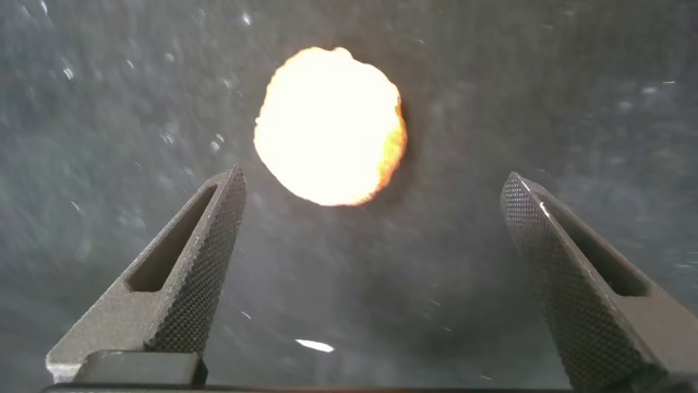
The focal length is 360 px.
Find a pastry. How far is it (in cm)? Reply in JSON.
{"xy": [332, 124], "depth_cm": 15.9}
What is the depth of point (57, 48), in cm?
21.1
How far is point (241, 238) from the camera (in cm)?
22.7
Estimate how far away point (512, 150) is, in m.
0.199
